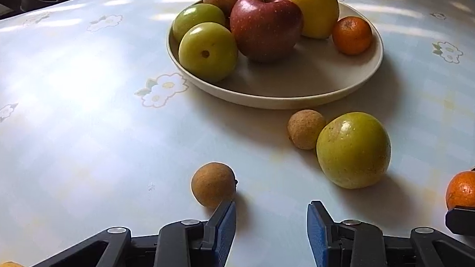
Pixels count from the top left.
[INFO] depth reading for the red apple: 24.7 centimeters
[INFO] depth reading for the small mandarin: 29.2 centimeters
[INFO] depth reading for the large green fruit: 18.5 centimeters
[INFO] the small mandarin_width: 3.9 centimeters
